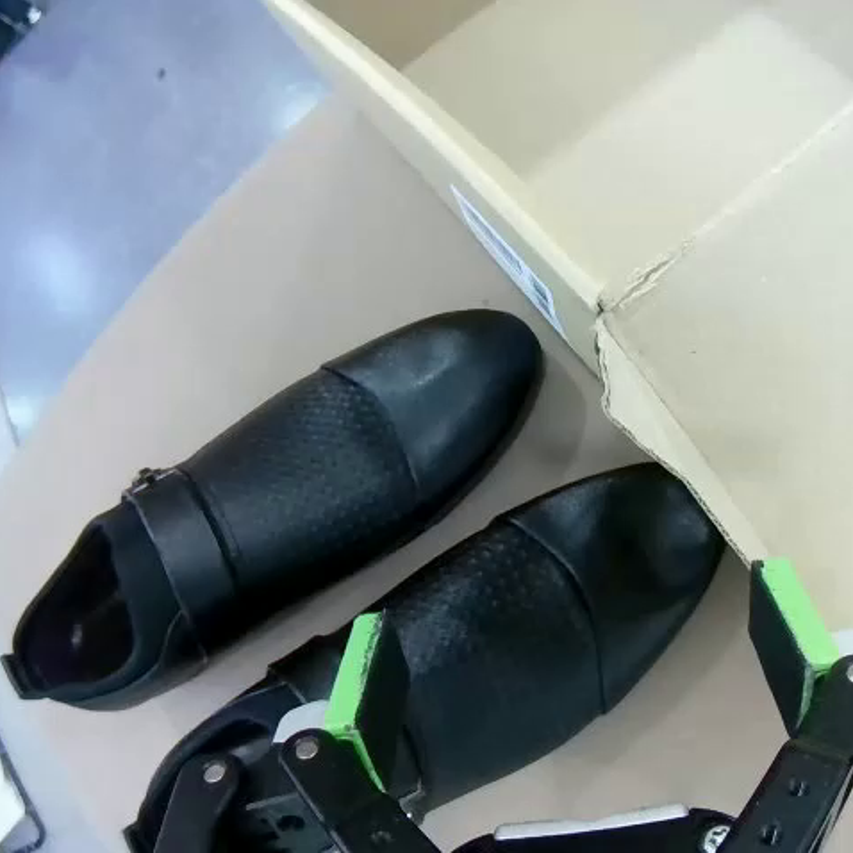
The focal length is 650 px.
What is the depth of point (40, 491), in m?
0.359
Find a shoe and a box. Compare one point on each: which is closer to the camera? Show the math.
Shoe: pixel (354, 459), depth ≈ 24.2 cm
Box: pixel (759, 206), depth ≈ 14.8 cm
Comparison: 14.8 < 24.2
Closer: box
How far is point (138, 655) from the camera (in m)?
0.215
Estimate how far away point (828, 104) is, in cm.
25.0
